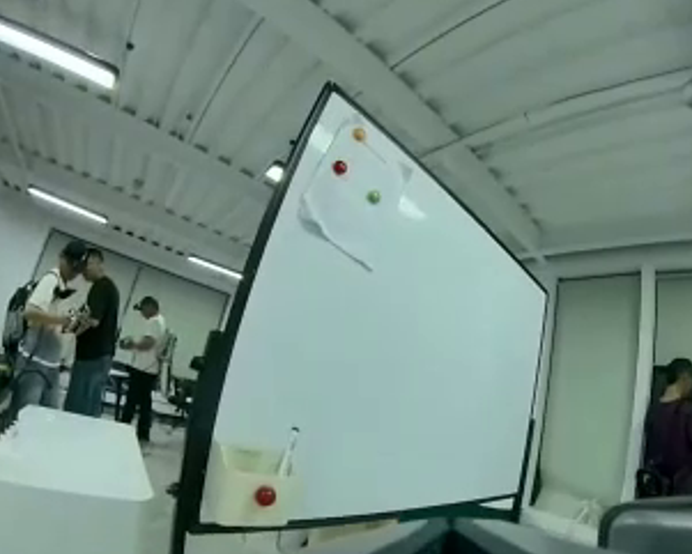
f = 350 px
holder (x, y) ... <251, 488>
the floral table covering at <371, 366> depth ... not in frame
